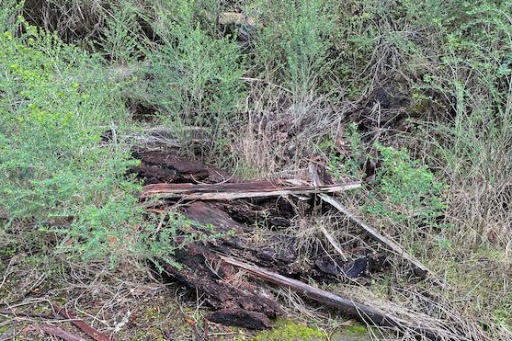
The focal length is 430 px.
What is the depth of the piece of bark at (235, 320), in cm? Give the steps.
Endpoints: (207, 314), (272, 325)
Actual span ≈ 35.1 cm
Span in the image = sqrt((272 - 207)^2 + (325 - 314)^2) = 66 px
Distance from the camera = focal length * actual span / span in the image = 430 * 35.1 / 66 = 228.7 cm
